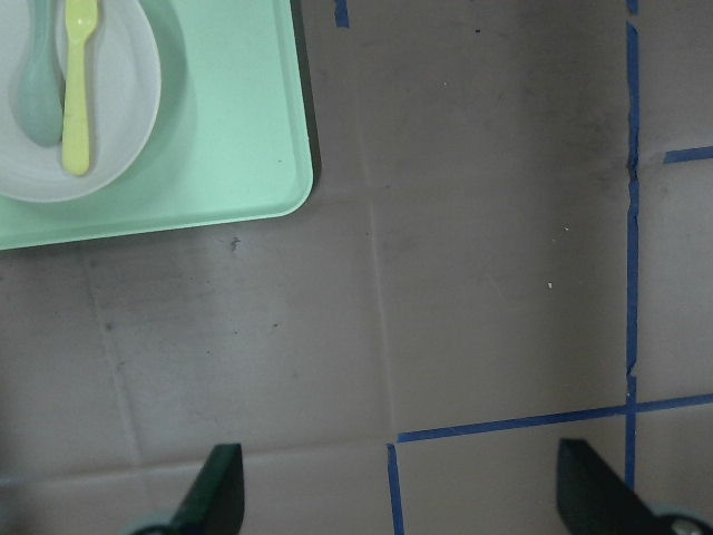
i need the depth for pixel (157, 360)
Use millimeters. 472
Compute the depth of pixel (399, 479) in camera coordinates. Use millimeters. 513
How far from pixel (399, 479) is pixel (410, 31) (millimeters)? 411
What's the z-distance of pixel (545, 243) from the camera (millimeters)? 459
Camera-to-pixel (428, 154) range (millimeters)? 436
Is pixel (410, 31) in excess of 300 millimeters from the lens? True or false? True
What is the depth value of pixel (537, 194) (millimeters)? 448
